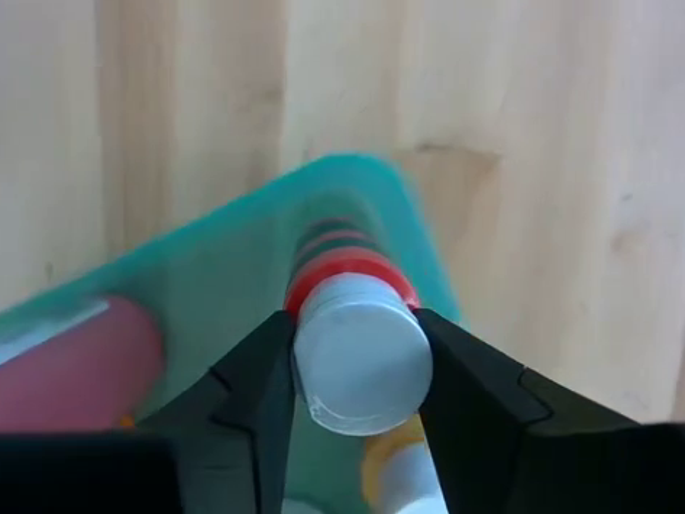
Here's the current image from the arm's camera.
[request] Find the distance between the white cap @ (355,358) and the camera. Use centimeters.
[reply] The camera is 8.8 centimeters from the white cap @ (355,358).
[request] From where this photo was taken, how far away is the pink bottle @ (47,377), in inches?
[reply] 5.3 inches from the camera.
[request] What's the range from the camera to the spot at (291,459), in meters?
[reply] 0.212 meters or so.
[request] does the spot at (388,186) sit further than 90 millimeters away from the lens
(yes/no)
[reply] Yes
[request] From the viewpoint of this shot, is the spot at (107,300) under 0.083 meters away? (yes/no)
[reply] No
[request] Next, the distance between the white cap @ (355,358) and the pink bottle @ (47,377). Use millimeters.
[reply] approx 102 millimeters
